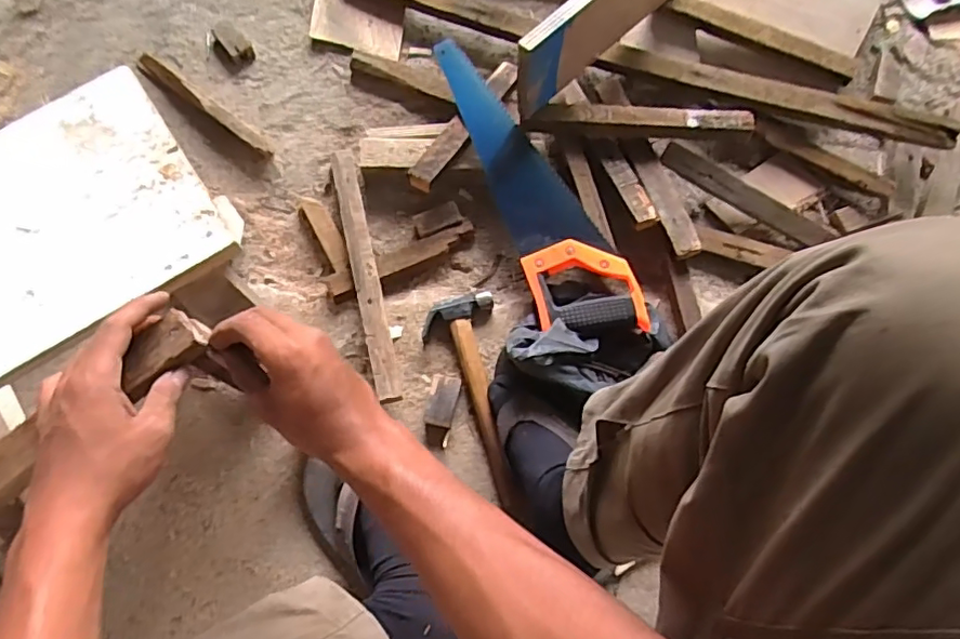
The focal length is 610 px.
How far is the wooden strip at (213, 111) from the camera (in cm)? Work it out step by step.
Edge pixels: (139, 56), (270, 156)
Real span ≈ 21.7 cm
Span in the image = √((270 − 139)² + (156 − 56)²) = 165 px
Distance = focal length × real span ÷ span in the image = 610 × 21.7 ÷ 165 = 80.2 cm
